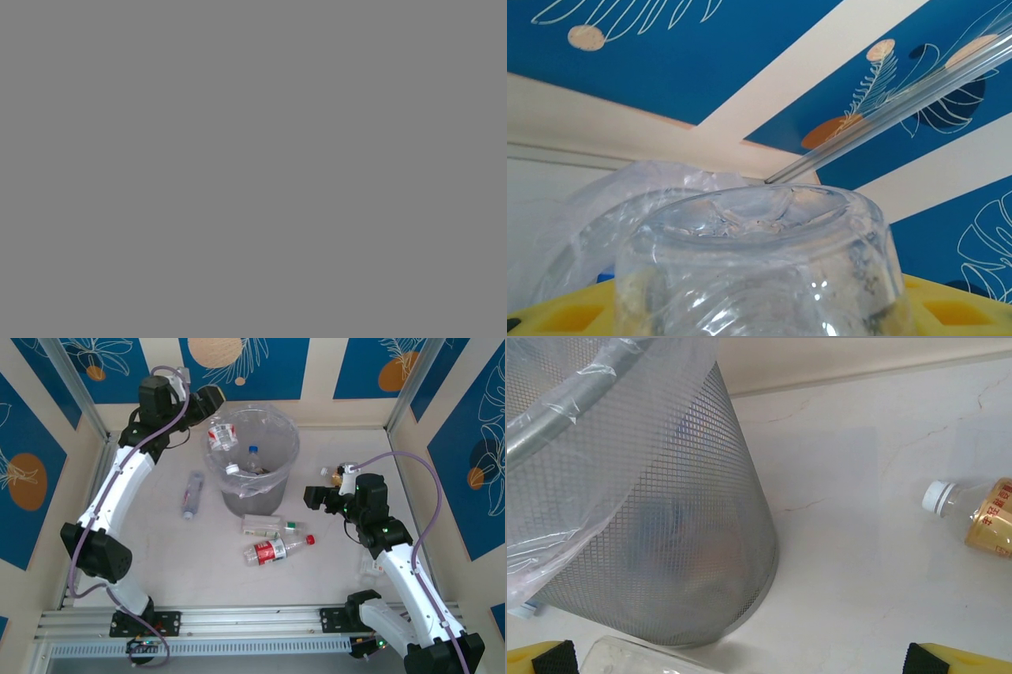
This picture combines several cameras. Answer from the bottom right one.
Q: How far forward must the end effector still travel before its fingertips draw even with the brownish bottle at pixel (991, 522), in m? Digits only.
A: 0.175
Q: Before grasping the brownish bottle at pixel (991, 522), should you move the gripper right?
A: yes
